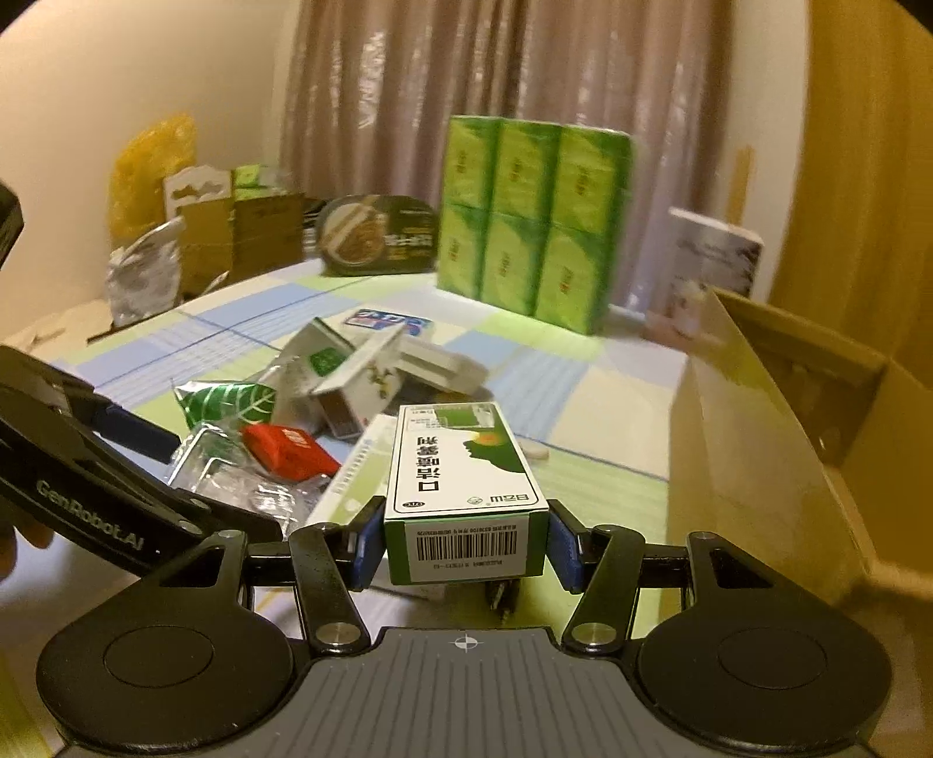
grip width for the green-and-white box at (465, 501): 46 mm.
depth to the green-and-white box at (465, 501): 125 mm.
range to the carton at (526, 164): 481 mm.
